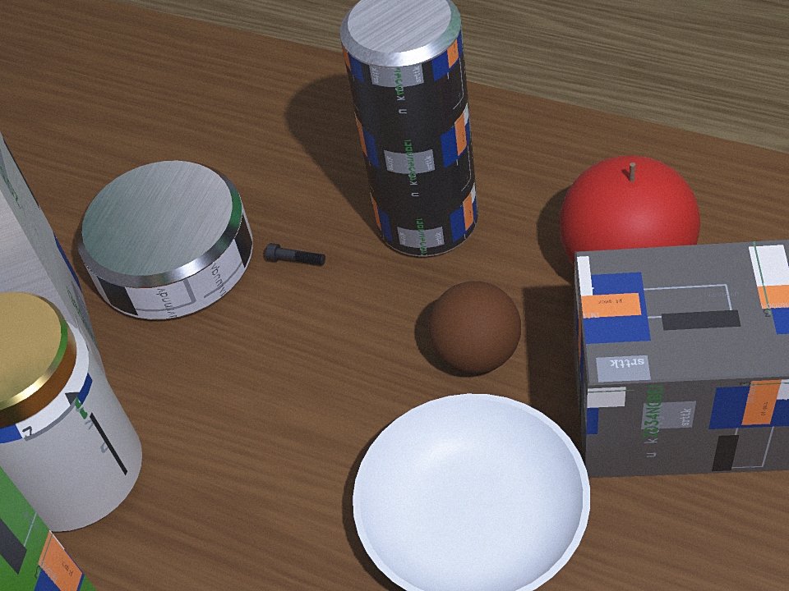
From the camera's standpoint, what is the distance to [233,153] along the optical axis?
0.655 m

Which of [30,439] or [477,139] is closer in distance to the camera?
[30,439]

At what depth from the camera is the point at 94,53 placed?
2.374 ft

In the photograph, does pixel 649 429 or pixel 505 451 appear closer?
pixel 649 429

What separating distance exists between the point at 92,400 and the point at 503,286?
209 mm

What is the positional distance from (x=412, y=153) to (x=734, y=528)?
0.704 ft

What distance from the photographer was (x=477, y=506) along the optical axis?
0.498 m

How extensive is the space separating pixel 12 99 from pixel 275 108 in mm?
167

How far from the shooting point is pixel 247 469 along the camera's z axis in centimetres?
52.7

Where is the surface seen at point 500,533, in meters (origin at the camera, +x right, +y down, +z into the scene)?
(0.045, 0.101, 0.489)

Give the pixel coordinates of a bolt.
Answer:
[292,255]

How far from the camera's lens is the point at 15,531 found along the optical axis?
1.024ft

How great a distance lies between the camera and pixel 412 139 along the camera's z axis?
1.712ft

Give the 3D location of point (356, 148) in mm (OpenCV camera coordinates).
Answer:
(-21, -82, 646)

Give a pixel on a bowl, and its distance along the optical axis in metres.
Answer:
(472, 497), 0.501 metres

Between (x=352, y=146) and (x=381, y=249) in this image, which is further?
(x=352, y=146)

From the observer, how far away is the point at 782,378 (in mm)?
440

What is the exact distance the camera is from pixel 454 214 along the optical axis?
1.867ft

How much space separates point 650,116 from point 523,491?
132.2 centimetres
